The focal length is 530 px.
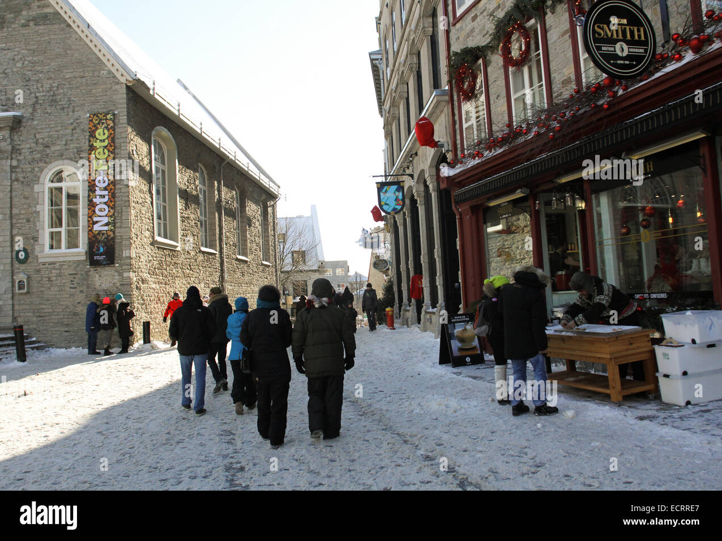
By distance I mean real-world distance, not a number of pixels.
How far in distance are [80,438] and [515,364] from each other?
5010mm

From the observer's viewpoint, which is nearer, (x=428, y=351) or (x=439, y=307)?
(x=428, y=351)

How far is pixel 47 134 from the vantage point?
16366 millimetres

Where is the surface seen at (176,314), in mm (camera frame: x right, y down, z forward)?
(-2466, 588, 7080)

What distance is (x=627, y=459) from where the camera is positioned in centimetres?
422

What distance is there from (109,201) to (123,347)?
4.43 meters

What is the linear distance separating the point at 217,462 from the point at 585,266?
268 inches

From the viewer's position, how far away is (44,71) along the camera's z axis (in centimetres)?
1652

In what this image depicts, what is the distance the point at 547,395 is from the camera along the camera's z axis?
241 inches

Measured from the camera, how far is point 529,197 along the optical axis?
32.4 ft

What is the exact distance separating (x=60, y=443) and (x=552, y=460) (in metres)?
5.12

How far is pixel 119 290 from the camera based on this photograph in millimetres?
15786

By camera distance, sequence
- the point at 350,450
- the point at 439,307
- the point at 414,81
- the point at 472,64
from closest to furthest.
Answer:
the point at 350,450 → the point at 472,64 → the point at 439,307 → the point at 414,81

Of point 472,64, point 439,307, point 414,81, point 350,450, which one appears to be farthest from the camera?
point 414,81

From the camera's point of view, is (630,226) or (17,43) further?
(17,43)

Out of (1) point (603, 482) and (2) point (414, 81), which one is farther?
(2) point (414, 81)

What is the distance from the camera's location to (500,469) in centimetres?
428

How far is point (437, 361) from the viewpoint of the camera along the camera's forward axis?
10.4 m

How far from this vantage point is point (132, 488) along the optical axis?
4300 mm

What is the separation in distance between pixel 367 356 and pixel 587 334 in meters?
6.72

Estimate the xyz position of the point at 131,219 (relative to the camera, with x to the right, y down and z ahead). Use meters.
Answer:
(-6.94, -1.53, 15.94)

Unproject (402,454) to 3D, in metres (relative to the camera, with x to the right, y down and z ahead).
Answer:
(0.38, 1.68, 4.83)

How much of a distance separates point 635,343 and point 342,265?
64218 millimetres
